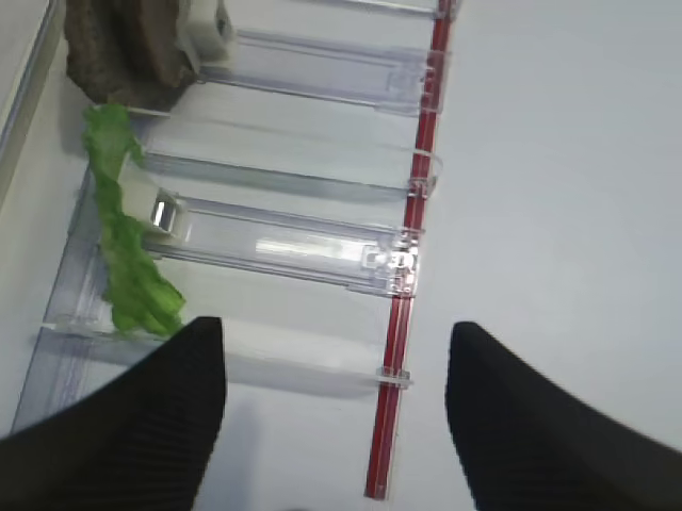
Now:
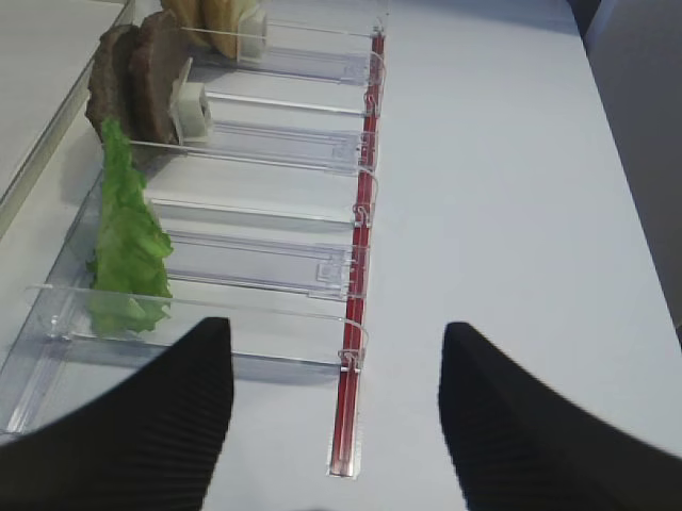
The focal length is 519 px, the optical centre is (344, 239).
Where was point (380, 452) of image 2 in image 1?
[418, 477]
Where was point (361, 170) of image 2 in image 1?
[423, 111]
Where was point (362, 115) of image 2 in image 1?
[432, 15]
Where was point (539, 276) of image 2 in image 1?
[627, 272]
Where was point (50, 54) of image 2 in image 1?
out of view
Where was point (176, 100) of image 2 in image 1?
[185, 24]
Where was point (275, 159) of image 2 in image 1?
[314, 90]
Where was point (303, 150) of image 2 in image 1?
[349, 77]
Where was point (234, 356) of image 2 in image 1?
[267, 360]
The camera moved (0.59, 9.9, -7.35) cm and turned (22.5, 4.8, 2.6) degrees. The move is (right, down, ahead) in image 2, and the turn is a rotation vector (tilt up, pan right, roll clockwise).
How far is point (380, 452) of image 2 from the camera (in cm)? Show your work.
In image 1: (418, 477)
Lens distortion: small
With the camera's turn undone = (418, 477) rotated by (-22.5, -4.8, -2.6) degrees = (410, 788)
Parallax in y = 788 − 452 = 336 px
Pixels from centre = 788 − 239 = 549 px
Depth = (focal length × move down − pixels from centre × move ahead) ÷ parallax = (519 × 9.9 − 549 × (-7.35)) ÷ 336 = (5138.1 − (-4035.15)) ÷ 336 = 9173.25 ÷ 336 = 27.3 cm
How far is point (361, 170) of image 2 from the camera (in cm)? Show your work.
In image 1: (423, 111)
Lens distortion: small
With the camera's turn undone = (423, 111) rotated by (-22.5, -4.8, -2.6) degrees = (376, 316)
Parallax in y = 316 − 170 = 146 px
Pixels from centre = 316 − 239 = 77 px
Depth = (focal length × move down − pixels from centre × move ahead) ÷ parallax = (519 × 9.9 − 77 × (-7.35)) ÷ 146 = (5138.1 − (-565.95)) ÷ 146 = 5704.05 ÷ 146 = 39.1 cm
